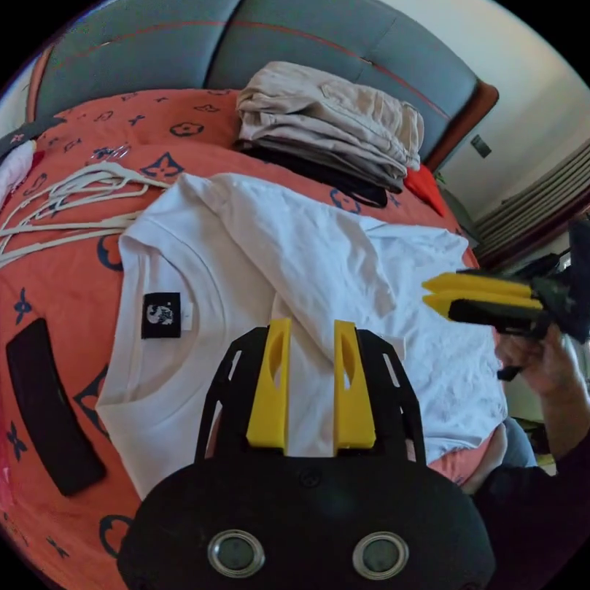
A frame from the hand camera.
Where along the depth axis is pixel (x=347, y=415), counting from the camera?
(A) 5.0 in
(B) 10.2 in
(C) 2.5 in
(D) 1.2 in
C
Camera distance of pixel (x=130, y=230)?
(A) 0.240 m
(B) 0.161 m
B
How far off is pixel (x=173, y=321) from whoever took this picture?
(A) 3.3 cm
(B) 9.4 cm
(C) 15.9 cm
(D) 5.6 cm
C
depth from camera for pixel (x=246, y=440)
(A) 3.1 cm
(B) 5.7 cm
B
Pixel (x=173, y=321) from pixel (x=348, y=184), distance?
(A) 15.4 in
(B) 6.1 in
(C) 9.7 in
A
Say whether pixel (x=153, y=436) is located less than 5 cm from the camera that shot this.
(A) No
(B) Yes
A
